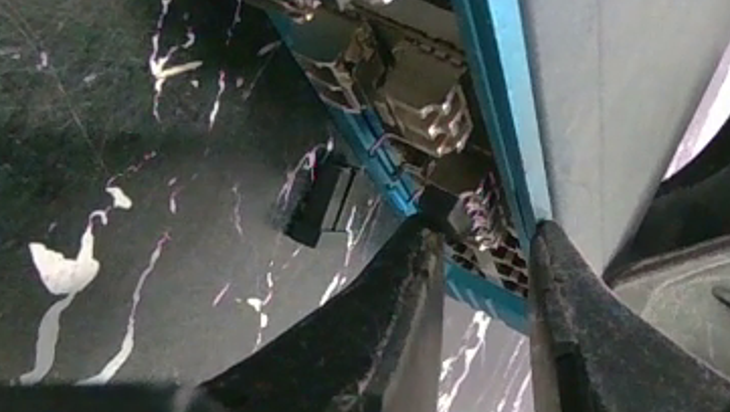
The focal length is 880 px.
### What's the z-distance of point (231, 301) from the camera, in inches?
Its depth is about 6 in.

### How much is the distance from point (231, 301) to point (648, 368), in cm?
I'd say 9 cm.

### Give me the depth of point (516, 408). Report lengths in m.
That's 0.47 m.

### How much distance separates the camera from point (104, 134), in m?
0.11 m from the camera.

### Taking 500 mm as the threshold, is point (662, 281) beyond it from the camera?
no

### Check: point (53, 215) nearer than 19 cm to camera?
yes

